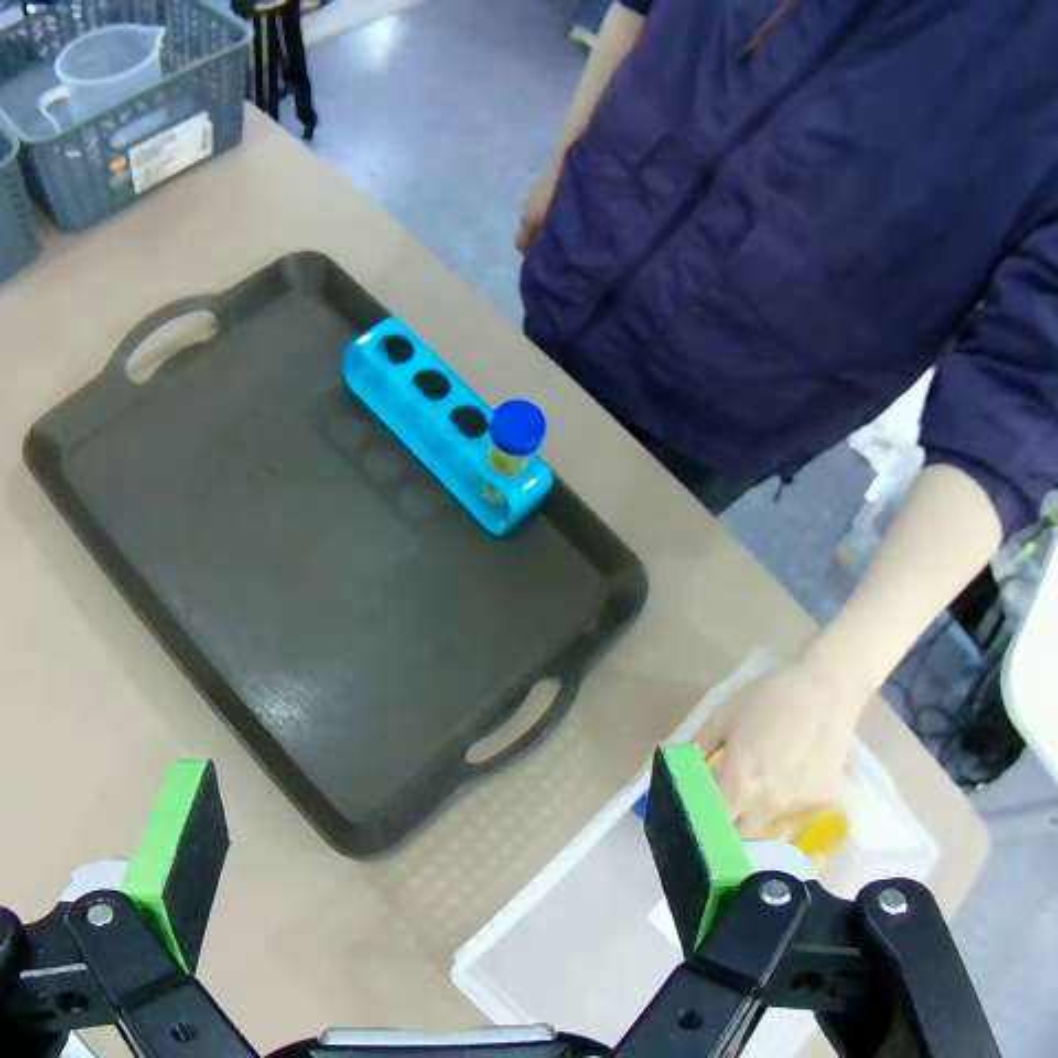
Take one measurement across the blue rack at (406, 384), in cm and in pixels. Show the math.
Actual size ≈ 17.3 cm
Edges: (359, 338), (532, 511)
Apparent size = sqrt((532 - 359)^2 + (511 - 338)^2) = 245 px
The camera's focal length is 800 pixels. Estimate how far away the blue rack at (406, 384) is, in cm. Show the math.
Depth = focal length * actual size / apparent size = 800 * 17.3 / 245 = 56.5 cm
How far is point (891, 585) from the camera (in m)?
0.439
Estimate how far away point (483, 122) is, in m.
2.009
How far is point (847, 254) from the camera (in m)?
0.455
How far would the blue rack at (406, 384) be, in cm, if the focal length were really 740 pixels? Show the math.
Depth = focal length * actual size / apparent size = 740 * 17.3 / 245 = 52.3 cm
